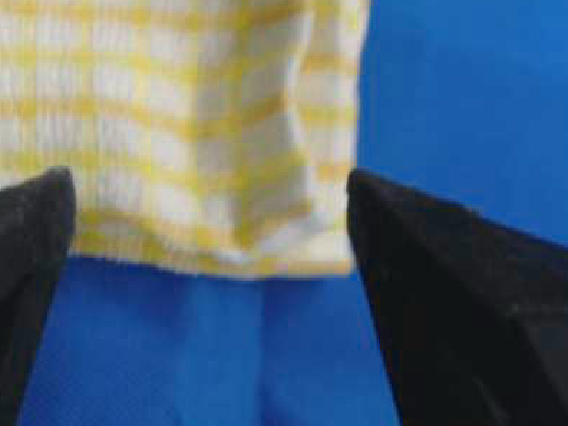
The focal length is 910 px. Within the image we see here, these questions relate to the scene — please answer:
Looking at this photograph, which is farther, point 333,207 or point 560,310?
point 333,207

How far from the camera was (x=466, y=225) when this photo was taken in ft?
0.420

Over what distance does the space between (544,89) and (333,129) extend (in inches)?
2.67

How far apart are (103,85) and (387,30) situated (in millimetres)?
82

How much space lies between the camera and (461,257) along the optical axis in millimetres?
116

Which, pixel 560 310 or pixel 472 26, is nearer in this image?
pixel 560 310

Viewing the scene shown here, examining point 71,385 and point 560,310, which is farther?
point 71,385

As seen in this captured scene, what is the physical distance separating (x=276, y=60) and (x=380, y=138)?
35 millimetres

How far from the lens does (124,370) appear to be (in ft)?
0.701

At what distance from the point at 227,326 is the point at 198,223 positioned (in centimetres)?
2.6

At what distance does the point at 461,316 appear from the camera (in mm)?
113

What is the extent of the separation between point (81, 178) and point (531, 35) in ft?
0.455

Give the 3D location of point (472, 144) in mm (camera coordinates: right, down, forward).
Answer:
(52, -19, 256)

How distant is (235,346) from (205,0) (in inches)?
3.54

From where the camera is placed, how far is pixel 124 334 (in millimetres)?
215

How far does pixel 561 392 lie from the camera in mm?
91

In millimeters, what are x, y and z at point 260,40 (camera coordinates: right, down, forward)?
(-6, -45, 240)

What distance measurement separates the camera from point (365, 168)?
244 millimetres

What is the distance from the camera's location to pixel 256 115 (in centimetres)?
23.4

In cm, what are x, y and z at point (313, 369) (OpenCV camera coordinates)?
(0.7, 3.8, 22.8)

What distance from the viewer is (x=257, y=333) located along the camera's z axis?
226 mm
